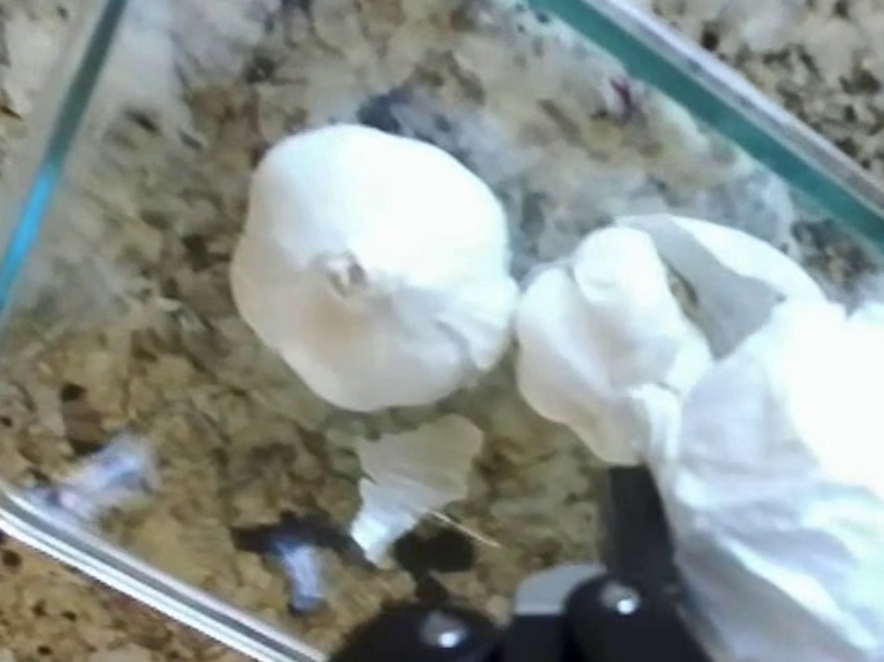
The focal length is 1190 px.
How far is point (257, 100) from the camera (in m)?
0.27
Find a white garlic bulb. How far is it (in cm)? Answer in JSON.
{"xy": [367, 273], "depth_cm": 22.9}
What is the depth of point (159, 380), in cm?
30.5
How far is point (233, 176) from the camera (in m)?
0.27
